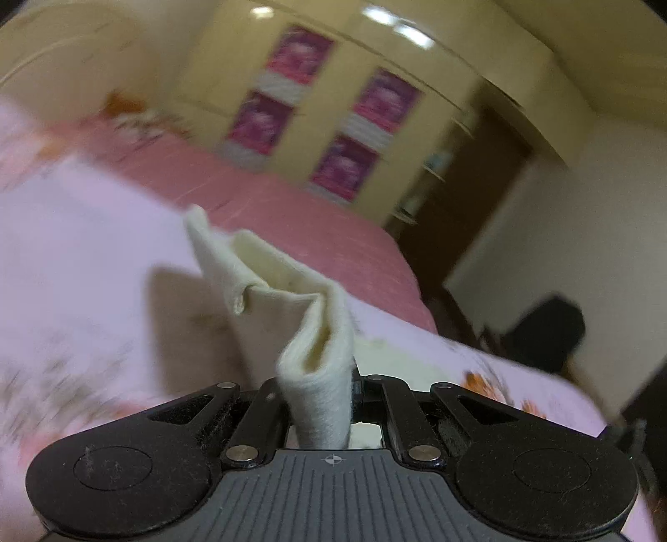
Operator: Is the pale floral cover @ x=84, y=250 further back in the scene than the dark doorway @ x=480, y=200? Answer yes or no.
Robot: no
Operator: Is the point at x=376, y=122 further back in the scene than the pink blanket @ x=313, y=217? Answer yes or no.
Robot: yes
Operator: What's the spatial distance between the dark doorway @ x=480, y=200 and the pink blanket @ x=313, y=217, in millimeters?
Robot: 2428 mm
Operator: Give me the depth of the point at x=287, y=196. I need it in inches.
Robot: 65.4 in
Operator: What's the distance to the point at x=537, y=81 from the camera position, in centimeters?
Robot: 192.4 cm
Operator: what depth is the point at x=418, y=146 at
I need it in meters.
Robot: 2.381 m
